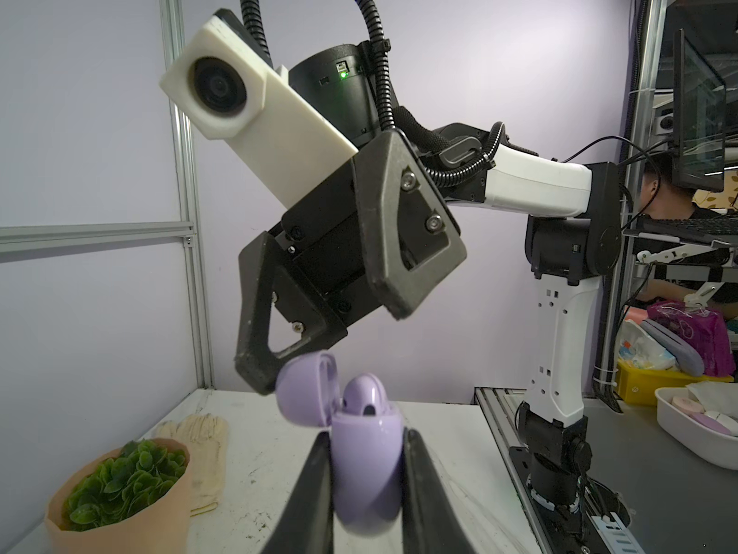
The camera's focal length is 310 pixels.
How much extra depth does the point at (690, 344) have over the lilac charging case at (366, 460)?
roughly 62.2 cm
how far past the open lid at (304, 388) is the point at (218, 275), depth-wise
roughly 72.2 cm
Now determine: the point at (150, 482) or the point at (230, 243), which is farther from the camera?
the point at (230, 243)
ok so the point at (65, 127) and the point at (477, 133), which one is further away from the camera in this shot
the point at (65, 127)
